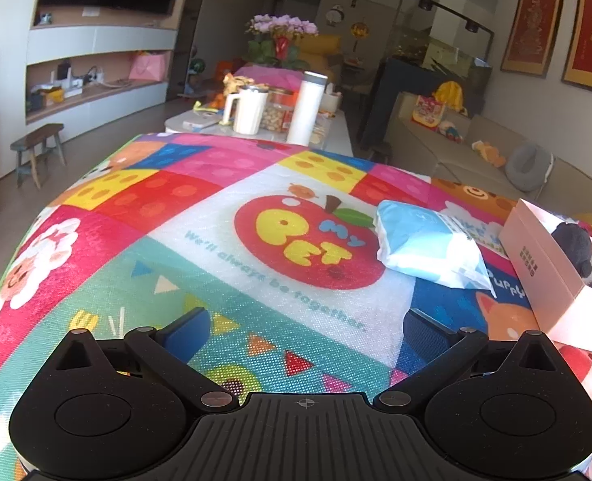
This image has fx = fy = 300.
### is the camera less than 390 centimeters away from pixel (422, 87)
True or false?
True.

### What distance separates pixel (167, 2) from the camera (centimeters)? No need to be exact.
Approximately 183 centimeters.

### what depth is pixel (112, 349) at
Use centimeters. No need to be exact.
Approximately 8 centimeters.

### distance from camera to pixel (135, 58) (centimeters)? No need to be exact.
Approximately 195 centimeters.

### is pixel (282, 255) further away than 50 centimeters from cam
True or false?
False.

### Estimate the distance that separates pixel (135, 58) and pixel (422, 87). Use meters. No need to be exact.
Approximately 2.40 meters.

